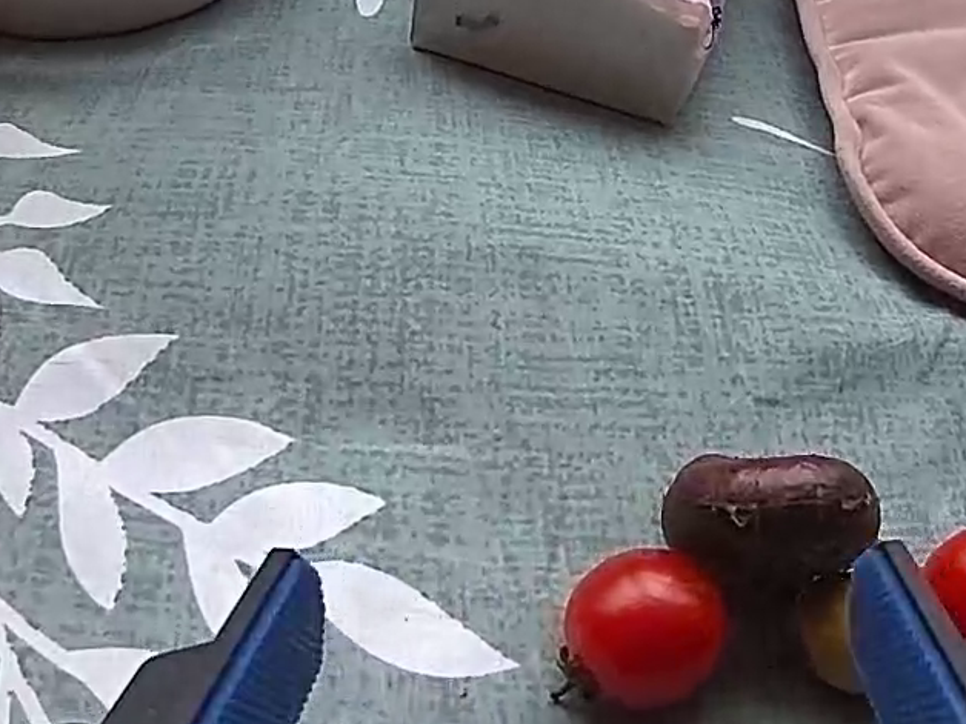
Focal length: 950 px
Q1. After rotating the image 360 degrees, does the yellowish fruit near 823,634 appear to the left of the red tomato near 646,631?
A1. no

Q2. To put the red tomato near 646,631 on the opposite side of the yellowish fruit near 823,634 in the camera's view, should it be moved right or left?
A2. right

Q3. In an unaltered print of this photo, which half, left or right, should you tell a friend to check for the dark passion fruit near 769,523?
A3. right

